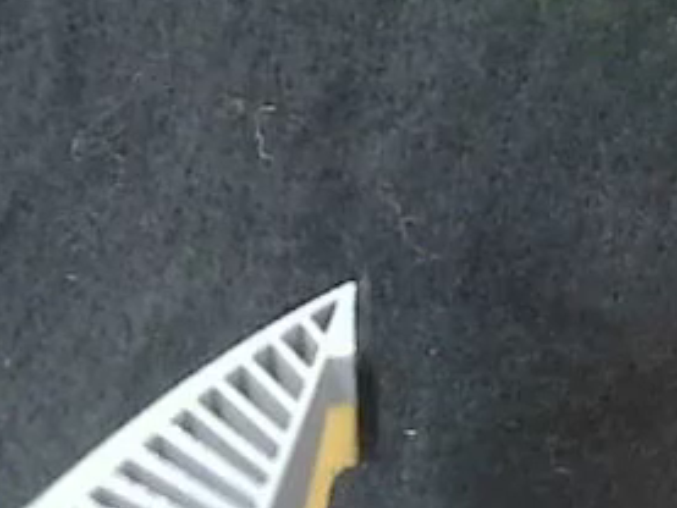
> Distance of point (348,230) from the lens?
~15.1 centimetres
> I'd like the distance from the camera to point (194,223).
~15.5 centimetres
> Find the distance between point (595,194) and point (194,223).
~5.5 centimetres
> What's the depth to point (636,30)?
~14.4 centimetres
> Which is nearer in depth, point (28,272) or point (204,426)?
point (204,426)
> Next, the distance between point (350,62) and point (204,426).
~6.4 centimetres
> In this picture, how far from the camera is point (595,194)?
~14.4 centimetres
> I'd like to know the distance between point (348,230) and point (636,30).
~4.7 centimetres
